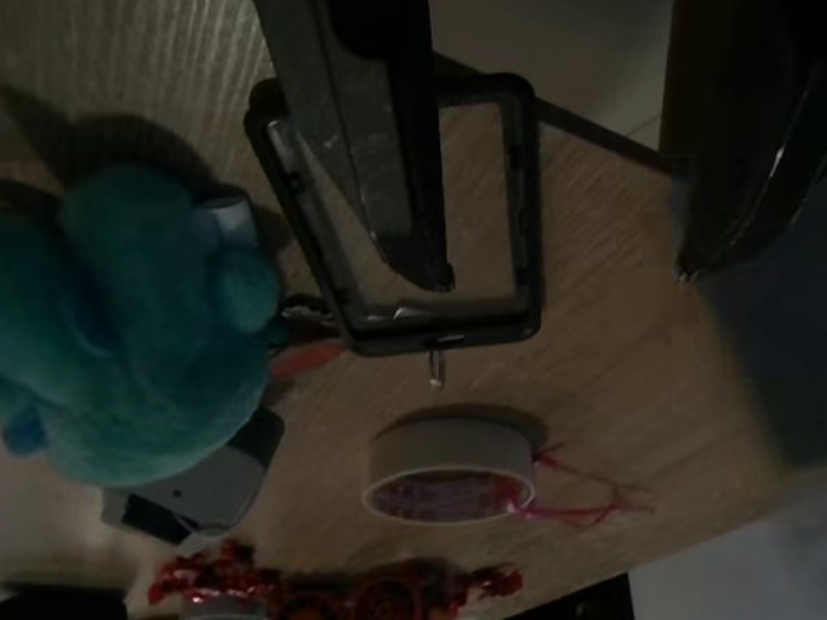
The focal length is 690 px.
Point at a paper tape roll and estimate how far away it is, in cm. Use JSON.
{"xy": [449, 463], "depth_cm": 33.9}
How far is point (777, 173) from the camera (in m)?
0.08
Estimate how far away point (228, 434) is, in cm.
22.1
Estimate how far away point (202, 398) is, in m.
0.20
